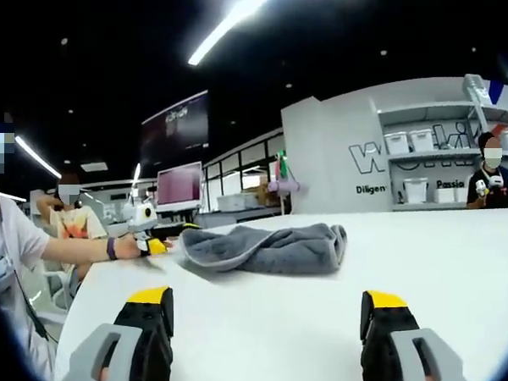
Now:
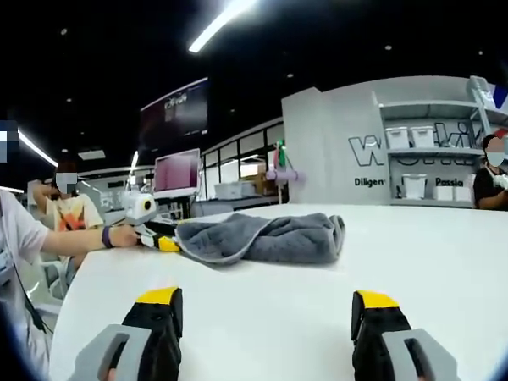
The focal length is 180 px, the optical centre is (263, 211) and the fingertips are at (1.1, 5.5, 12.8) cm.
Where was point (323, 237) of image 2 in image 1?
[325, 247]
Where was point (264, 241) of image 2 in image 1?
[267, 253]
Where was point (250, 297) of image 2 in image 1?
[254, 308]
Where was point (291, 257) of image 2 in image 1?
[293, 268]
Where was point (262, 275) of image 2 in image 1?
[265, 287]
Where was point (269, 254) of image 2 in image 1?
[272, 266]
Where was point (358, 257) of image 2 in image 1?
[360, 265]
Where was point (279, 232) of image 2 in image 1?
[282, 243]
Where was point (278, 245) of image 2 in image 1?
[281, 256]
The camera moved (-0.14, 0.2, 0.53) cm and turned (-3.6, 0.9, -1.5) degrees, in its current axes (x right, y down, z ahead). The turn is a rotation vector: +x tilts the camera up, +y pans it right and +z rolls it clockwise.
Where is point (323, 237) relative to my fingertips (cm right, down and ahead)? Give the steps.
Match in image 1: (325, 247)
Lens distortion: small
Without the rotation = (325, 247) rotated by (3.6, -0.9, 1.5) degrees = (320, 237)
Parallax in x = 320 - 323 = -3 px, too small to triangulate
Depth ~ 22.7 cm
Right of the camera ~ 7.9 cm
Down from the camera ~ 3.4 cm
From the fingertips = (right, down, depth) - fingertips = (7.9, 3.4, 22.7) - (1.1, 5.5, 12.8) = (6.8, -2.1, 9.9) cm
If I closed now, would that point be between the fingertips? no
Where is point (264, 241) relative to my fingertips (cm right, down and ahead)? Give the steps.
Match in image 1: (267, 253)
Lens distortion: small
Without the rotation = (267, 253) rotated by (3.6, -0.9, 1.5) degrees = (263, 241)
Parallax in x = 263 - 264 = -1 px, too small to triangulate
Depth ~ 27.0 cm
Right of the camera = (x - centre x) * depth / focal length = (264 - 263) * 27.0 / 180 = 0.1 cm
Down from the camera = (y - centre y) * depth / focal length = (241 - 211) * 27.0 / 180 = 4.5 cm
From the fingertips = (right, down, depth) - fingertips = (0.1, 4.5, 27.0) - (1.1, 5.5, 12.8) = (-1.0, -1.0, 14.2) cm
If I closed now, would that point be between the fingertips? no
